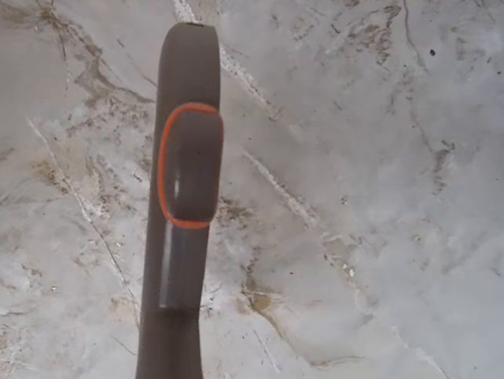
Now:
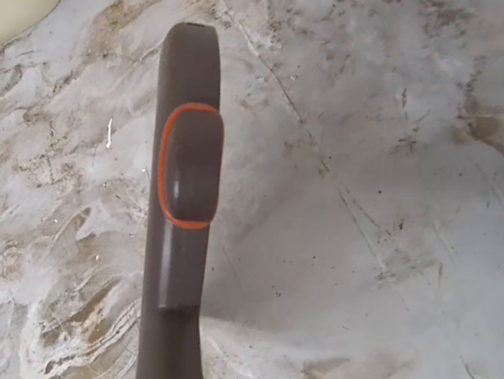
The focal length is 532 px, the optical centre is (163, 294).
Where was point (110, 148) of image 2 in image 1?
out of view
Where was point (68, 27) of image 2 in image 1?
out of view
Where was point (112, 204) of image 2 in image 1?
out of view
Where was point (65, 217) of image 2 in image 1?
out of view
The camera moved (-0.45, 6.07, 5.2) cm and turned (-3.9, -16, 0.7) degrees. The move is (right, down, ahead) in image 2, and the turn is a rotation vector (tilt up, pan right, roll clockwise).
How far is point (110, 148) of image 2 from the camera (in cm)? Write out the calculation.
Same point in image 1: out of view, so can't triangulate
Estimated depth ≈ 35.0 cm
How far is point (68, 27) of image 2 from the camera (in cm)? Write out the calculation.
Same point in image 1: out of view, so can't triangulate
Estimated depth ≈ 37.0 cm
